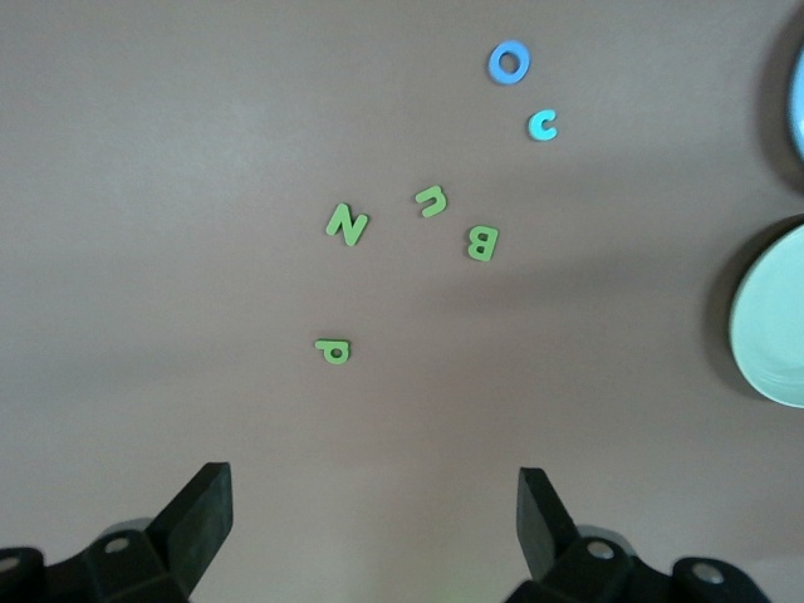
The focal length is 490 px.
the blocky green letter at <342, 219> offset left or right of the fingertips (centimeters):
4.8 to the left
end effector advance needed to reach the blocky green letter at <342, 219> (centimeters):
29.2
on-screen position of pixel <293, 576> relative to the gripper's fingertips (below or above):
below
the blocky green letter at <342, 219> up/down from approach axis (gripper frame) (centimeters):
11.7 up
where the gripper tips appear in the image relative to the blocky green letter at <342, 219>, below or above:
below
